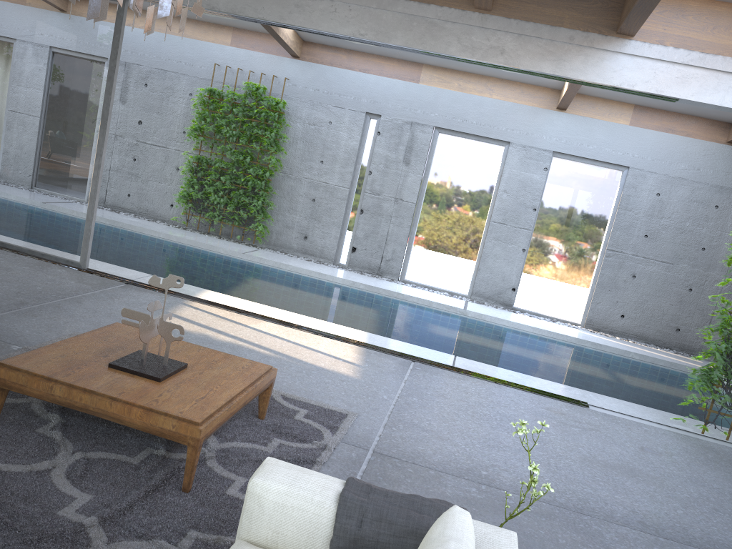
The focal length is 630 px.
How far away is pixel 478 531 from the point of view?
215 cm

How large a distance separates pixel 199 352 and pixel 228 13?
3548mm

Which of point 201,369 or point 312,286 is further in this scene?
point 312,286

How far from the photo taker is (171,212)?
1076 centimetres

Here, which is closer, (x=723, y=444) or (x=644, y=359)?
(x=723, y=444)

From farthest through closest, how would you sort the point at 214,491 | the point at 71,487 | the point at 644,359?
the point at 644,359, the point at 214,491, the point at 71,487

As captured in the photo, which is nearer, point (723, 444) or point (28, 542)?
point (28, 542)

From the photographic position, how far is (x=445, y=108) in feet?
31.8

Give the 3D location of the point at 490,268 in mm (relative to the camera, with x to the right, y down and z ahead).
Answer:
(1937, -94, 9842)

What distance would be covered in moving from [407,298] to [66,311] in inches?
198

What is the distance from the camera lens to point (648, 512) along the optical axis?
381cm

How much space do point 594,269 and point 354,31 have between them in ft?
18.8

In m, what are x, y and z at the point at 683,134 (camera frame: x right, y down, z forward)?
(4.59, -2.04, 9.18)

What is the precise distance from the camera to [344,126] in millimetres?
10023

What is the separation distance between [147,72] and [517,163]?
6.24 m

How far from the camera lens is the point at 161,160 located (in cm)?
1068

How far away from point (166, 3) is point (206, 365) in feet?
6.55

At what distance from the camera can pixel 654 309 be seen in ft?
31.0

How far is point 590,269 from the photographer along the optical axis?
31.6ft

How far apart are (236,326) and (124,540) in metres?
3.31

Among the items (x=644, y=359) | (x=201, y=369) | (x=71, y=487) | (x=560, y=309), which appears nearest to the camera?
(x=71, y=487)

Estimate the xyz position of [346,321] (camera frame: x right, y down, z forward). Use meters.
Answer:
(-0.22, 0.52, 7.10)

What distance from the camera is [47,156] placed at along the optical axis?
6.49m
